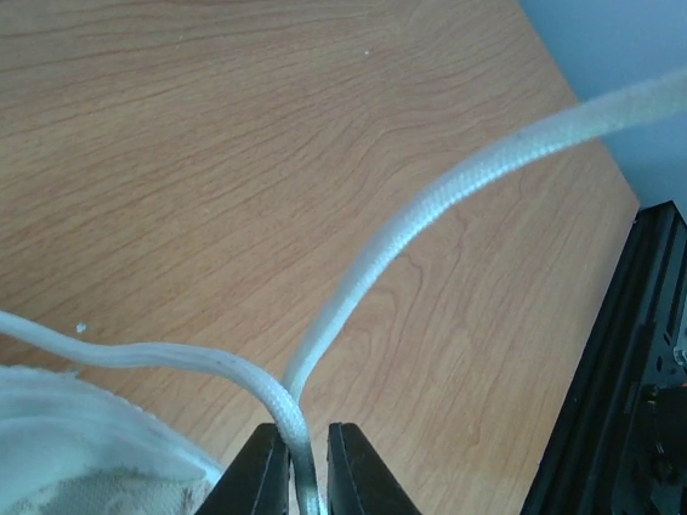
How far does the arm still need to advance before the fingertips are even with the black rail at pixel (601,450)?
Around 16.3 cm to go.
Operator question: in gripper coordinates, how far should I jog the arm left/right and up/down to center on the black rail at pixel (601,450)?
The in-plane displacement from the gripper axis to the black rail at pixel (601,450) amounts to 19.2 cm to the right and 15.8 cm down.
